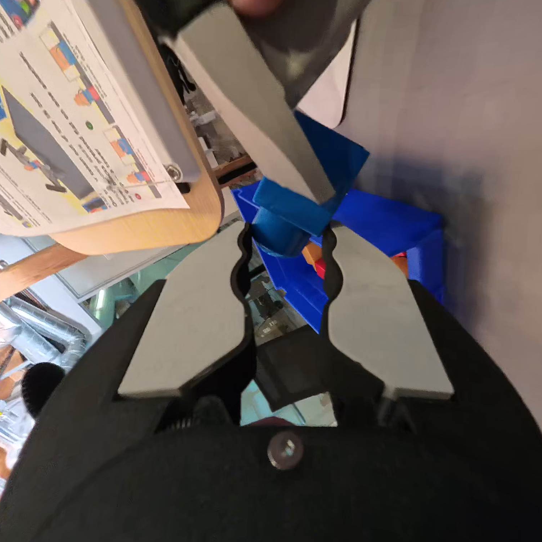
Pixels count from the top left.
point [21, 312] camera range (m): 3.121
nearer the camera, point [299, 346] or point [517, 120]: point [517, 120]
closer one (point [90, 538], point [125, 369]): point [90, 538]
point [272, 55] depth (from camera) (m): 0.066
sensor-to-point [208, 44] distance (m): 0.061
